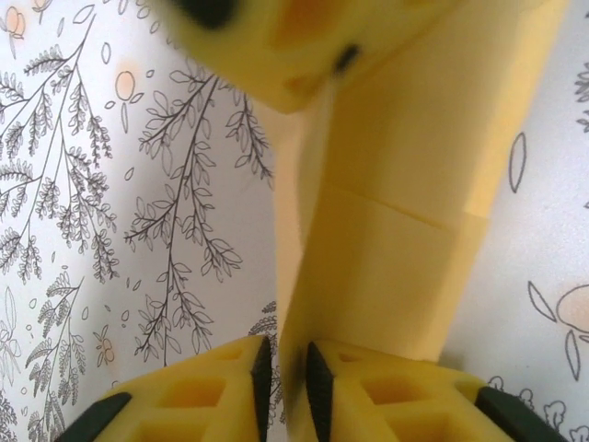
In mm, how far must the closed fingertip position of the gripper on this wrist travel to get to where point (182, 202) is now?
56

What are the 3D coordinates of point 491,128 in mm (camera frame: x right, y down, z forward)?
(37, -18, 68)

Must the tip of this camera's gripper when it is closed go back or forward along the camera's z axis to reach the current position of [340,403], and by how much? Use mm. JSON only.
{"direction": "back", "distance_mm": 28}

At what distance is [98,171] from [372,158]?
9.7 centimetres

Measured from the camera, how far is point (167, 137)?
0.108 meters

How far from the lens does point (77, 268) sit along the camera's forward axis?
0.136 meters

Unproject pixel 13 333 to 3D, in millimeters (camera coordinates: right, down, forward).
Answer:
(-133, 52, 165)

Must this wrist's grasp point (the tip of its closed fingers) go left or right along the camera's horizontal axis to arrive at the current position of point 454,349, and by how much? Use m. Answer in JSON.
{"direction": "right", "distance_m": 0.032}

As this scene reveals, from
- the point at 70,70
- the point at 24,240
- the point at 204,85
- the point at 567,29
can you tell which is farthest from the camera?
the point at 24,240

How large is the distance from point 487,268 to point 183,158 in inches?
3.32

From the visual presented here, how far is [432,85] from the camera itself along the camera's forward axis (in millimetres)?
71

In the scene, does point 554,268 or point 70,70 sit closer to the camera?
point 554,268

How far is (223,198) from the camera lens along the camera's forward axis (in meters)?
0.101

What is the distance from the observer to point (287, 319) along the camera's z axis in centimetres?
9.2

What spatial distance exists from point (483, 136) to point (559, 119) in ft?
0.041

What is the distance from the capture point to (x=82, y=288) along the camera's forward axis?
5.38 inches

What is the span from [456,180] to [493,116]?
0.045 feet

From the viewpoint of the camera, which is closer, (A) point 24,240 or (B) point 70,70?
(B) point 70,70

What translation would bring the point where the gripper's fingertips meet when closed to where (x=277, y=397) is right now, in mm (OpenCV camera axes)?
(-7, 15, 7)

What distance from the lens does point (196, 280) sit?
109 mm

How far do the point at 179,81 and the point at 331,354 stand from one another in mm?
85

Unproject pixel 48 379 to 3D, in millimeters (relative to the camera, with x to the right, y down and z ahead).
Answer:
(-109, 69, 156)

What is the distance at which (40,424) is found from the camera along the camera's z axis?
16.4 centimetres

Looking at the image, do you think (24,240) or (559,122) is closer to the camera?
(559,122)

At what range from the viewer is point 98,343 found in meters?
0.136

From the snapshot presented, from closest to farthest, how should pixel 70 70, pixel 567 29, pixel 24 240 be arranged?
1. pixel 567 29
2. pixel 70 70
3. pixel 24 240

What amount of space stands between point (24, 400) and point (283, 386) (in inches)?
5.92
